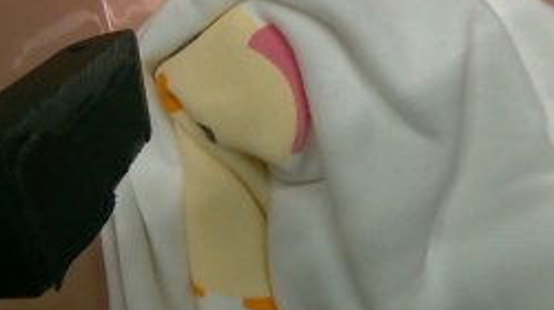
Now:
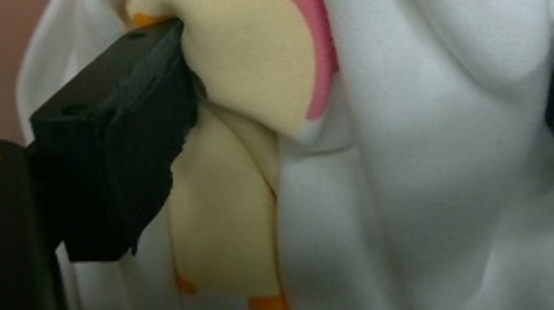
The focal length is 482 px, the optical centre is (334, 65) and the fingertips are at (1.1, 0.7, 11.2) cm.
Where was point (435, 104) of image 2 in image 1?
[379, 140]
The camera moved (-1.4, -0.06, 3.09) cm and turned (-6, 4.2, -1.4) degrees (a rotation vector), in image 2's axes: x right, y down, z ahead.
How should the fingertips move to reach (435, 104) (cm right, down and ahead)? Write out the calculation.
Match in image 1: (379, 140)
Lens distortion: small
Without the rotation = (379, 140) rotated by (6, -4.2, 1.4) degrees = (342, 89)
Disparity in x = 342 - 435 = -93 px
Pixels from centre = 342 - 334 = 8 px
Depth = (focal length × move right - pixels from centre × move ahead) / disparity = (482 × (-1.4) - 8 × 3.09) / (-93) = (-674.8 - 24.72) / (-93) = -699.52 / (-93) = 7.5 cm
Right of the camera = (x - centre x) × depth / focal length = (435 - 334) × 7.5 / 482 = 1.6 cm
Down from the camera = (y - centre y) × depth / focal length = (104 - 65) × 7.5 / 482 = 0.6 cm
From the fingertips = (right, down, depth) - fingertips = (1.6, 0.6, 7.5) - (1.1, 0.7, 11.2) = (0.5, -0.1, -3.7) cm
Would the fingertips close on that exact spot? maybe
